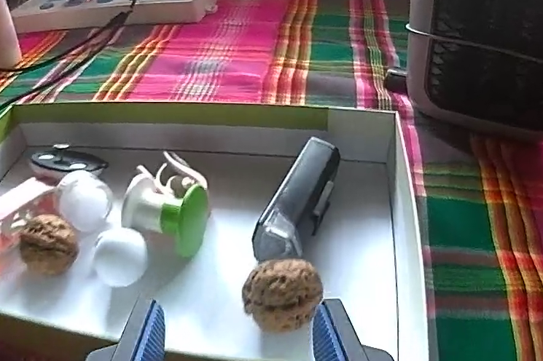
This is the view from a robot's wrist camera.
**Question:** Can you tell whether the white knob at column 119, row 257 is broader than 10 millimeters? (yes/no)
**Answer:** Yes

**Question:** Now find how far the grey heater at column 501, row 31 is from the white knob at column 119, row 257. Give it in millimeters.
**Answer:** 235 millimeters

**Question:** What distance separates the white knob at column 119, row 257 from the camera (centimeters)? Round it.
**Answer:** 19 centimeters

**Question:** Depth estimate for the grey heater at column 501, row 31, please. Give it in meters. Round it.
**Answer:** 0.21 meters

